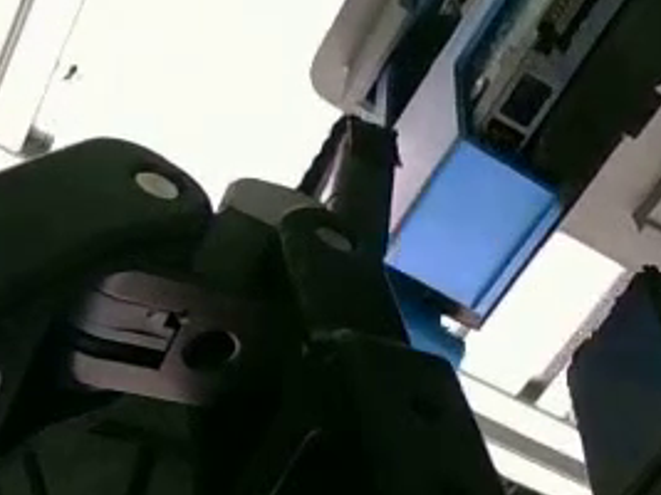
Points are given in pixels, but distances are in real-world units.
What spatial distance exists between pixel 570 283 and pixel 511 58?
0.669ft

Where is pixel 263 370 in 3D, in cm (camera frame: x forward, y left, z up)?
(10.6, 0.7, -1.3)

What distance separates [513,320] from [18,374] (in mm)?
288

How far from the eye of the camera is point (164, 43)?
0.32 meters

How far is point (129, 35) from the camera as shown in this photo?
32.3 centimetres

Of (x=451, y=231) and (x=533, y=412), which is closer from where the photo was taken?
(x=451, y=231)

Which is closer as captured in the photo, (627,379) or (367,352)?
(367,352)

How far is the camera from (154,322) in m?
0.10

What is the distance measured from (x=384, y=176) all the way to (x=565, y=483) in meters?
0.29

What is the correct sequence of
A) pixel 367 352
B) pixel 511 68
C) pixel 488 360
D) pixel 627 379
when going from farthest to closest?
1. pixel 488 360
2. pixel 511 68
3. pixel 627 379
4. pixel 367 352

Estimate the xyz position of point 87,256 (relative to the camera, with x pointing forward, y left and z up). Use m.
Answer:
(0.093, 0.022, -0.001)

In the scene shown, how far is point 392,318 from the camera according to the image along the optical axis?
0.10 metres

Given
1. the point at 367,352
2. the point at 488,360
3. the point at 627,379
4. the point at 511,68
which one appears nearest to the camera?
the point at 367,352

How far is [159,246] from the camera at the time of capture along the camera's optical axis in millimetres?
101

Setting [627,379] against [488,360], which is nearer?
[627,379]

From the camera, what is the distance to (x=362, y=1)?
306 millimetres

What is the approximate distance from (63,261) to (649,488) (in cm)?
7.6

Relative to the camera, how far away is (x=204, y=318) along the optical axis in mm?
103

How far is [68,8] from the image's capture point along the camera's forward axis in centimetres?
32.1

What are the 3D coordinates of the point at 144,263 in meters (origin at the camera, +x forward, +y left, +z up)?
(0.100, 0.018, -0.002)

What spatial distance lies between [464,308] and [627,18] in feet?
0.19

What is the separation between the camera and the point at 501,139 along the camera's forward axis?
162 mm
